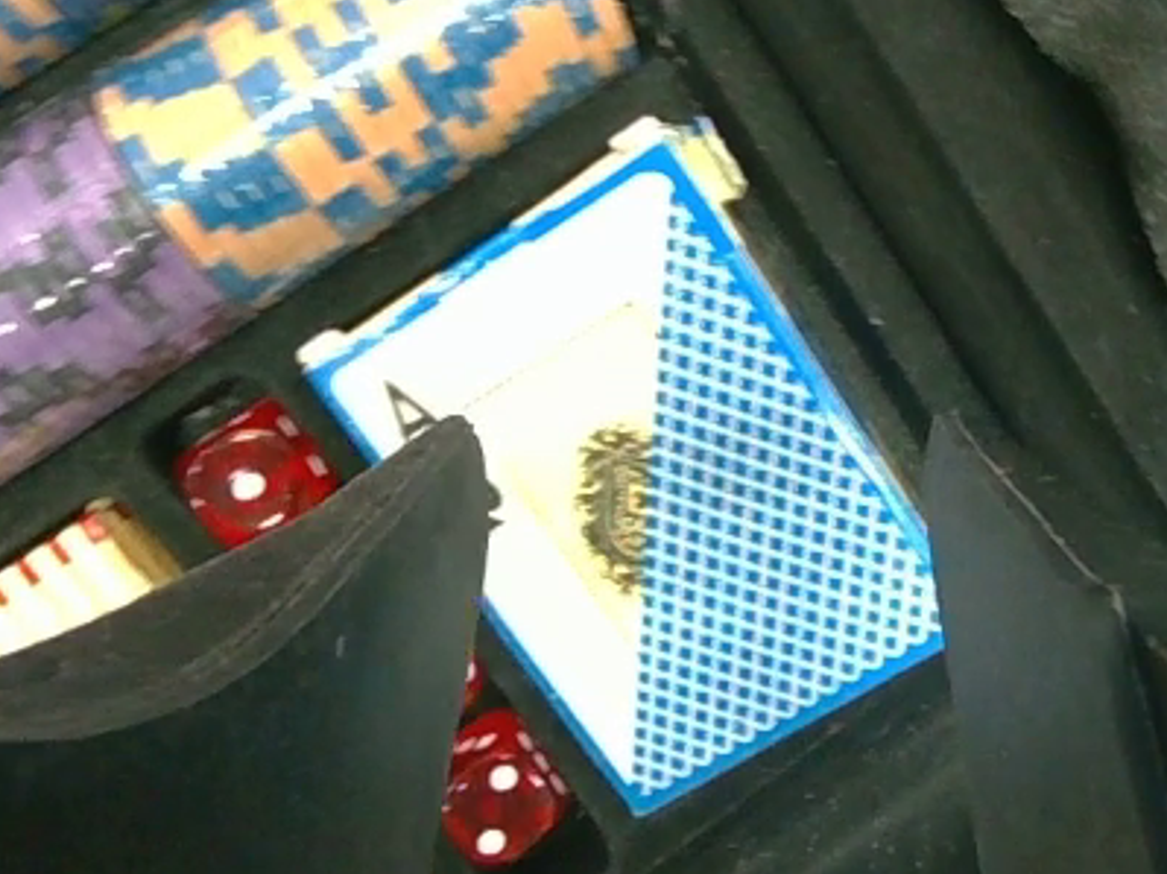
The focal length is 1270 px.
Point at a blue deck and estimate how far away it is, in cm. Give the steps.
Pixel: (712, 358)
Edge pixels: (486, 243), (794, 733)
Size in the image = √((794 − 486)² + (733 − 243)²) = 579 px
True size ≈ 9.0 cm
Depth = focal length × true size ÷ size in the image = 1270 × 9.0 ÷ 579 = 19.7 cm
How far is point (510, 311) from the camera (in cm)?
18.8
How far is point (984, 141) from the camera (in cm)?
16.7
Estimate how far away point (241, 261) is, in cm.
17.1
